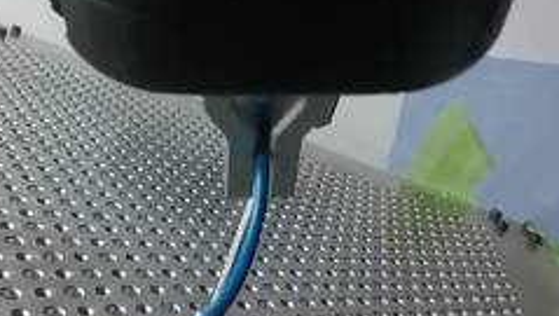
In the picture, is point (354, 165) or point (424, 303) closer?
point (424, 303)

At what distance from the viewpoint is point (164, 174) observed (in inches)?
18.63

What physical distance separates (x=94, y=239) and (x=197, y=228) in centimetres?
7.4

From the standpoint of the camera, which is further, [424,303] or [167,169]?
[167,169]

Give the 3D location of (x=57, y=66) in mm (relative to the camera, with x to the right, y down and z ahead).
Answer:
(-202, -83, 630)

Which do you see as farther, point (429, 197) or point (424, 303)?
point (429, 197)

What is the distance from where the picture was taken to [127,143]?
1.664 feet

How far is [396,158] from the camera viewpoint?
1005 mm

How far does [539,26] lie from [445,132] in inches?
24.91

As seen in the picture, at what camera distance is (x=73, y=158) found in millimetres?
444

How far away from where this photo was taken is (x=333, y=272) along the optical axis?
426 millimetres

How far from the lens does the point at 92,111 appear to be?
1.802 feet

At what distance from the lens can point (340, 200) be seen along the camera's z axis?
561 millimetres

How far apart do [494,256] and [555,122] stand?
1.656 feet

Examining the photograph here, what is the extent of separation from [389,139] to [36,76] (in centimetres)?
67.5

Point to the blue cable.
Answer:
(244, 270)

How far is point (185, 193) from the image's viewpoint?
45.7cm

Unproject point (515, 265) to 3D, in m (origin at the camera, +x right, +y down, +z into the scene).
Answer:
(0.178, 0.082, 0.565)
